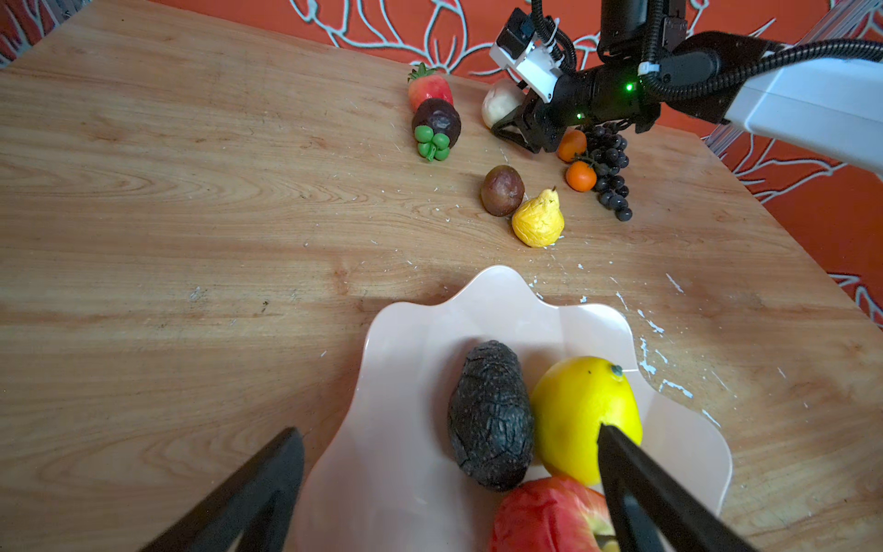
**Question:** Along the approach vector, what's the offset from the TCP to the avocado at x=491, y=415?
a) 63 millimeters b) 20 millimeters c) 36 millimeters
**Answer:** a)

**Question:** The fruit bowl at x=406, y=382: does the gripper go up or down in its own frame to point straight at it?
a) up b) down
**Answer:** b)

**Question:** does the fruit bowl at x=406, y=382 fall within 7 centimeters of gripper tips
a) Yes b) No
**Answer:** b)

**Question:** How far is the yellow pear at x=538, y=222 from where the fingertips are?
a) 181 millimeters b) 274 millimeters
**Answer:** b)

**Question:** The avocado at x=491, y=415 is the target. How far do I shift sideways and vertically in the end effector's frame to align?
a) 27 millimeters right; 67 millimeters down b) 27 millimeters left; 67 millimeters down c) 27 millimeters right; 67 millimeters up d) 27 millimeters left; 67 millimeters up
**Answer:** a)

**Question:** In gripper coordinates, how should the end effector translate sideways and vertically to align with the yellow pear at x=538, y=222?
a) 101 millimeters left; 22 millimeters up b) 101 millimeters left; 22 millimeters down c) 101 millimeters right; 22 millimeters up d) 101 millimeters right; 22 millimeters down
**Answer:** d)

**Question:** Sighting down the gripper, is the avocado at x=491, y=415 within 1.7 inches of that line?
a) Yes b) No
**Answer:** b)

